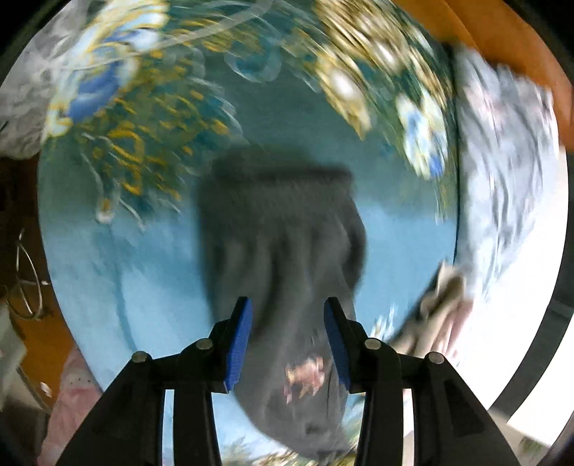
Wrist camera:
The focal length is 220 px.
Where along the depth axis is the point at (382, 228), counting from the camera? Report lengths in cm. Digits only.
30.7

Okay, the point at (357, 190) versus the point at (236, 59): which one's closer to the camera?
point at (236, 59)

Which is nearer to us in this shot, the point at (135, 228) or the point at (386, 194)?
point at (135, 228)

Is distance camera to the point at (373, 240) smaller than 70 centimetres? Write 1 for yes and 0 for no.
1

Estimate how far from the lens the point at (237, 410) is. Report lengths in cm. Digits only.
29.2

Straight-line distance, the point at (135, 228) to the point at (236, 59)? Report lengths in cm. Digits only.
19.1

